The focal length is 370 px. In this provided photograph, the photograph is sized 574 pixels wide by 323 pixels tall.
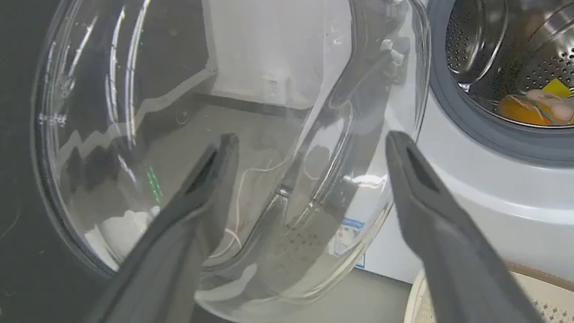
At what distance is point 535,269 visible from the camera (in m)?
0.53

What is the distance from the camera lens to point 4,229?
0.19 meters

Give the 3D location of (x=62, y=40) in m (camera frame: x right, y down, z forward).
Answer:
(-0.110, -0.060, 0.182)

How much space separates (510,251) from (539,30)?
46.6 cm

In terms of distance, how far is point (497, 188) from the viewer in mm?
515

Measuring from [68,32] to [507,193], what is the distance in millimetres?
550

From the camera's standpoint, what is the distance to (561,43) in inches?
26.77

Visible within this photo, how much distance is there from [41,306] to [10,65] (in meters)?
0.13

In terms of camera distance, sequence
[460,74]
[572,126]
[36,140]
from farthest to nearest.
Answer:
[460,74] > [572,126] > [36,140]

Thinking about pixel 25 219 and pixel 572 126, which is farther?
pixel 572 126

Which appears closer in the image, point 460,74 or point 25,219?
point 25,219

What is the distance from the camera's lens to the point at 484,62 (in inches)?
30.36

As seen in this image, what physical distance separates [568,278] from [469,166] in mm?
225

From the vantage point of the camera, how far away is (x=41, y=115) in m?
0.19

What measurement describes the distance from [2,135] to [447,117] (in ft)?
1.57

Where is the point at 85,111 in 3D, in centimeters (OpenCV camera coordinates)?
(-10.1, -2.5, 19.0)

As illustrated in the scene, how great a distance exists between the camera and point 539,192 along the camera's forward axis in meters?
0.49

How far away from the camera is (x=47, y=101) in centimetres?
18.7

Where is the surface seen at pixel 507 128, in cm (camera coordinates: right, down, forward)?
(31.0, -4.5, 49.2)

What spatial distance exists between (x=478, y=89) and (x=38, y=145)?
846 mm

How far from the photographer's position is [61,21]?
0.18 m

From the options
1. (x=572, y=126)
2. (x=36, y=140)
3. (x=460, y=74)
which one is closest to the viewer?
(x=36, y=140)
